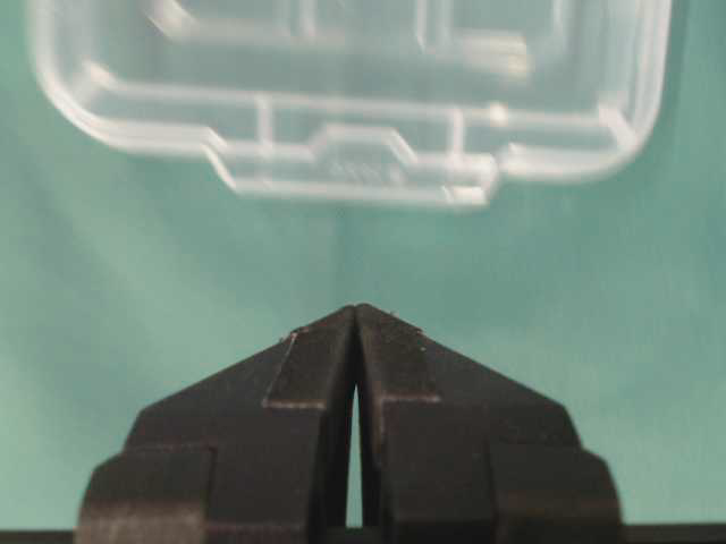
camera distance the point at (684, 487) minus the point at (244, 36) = 6 cm
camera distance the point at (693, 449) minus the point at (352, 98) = 4 cm
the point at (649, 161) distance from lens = 26 cm
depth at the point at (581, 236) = 27 cm
